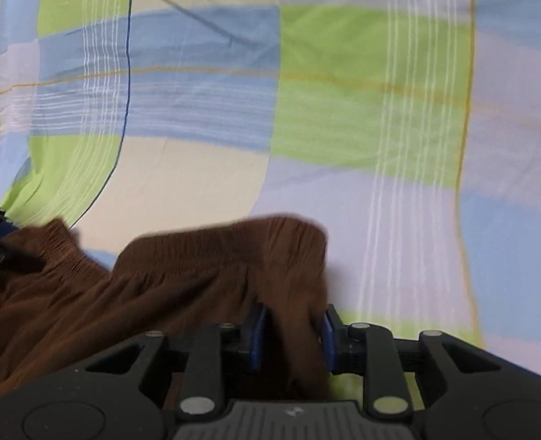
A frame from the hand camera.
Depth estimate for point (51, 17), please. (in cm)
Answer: Looks like 30.3 centimeters.
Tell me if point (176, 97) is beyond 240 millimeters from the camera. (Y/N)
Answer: Y
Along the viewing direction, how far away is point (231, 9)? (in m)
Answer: The camera is 0.259 meters from point (231, 9).
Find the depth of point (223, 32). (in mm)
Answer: 270 millimeters from the camera.
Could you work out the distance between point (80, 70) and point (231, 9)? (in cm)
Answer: Looks like 20.8 centimeters.
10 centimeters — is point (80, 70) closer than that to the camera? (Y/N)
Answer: N
